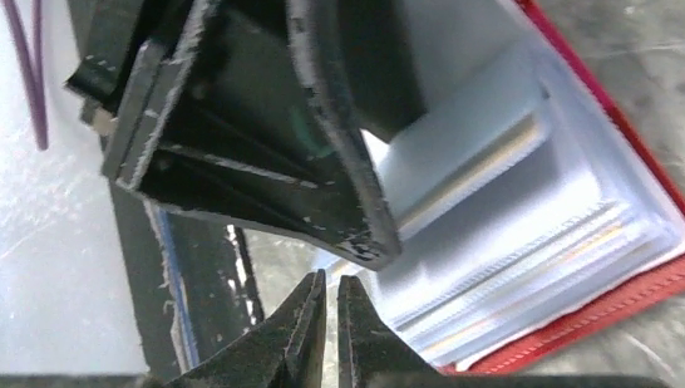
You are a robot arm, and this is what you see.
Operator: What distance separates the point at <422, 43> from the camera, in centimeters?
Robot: Approximately 21 centimeters.
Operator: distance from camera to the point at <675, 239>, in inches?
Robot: The camera is 6 inches from the point at <675, 239>.
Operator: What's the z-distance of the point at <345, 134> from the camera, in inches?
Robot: The point at <345, 134> sits about 5 inches away.
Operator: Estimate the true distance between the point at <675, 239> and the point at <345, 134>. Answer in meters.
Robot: My estimate is 0.10 meters.
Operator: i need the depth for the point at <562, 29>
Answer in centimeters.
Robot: Maybe 18 centimeters.
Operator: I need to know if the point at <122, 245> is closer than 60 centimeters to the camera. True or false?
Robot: True
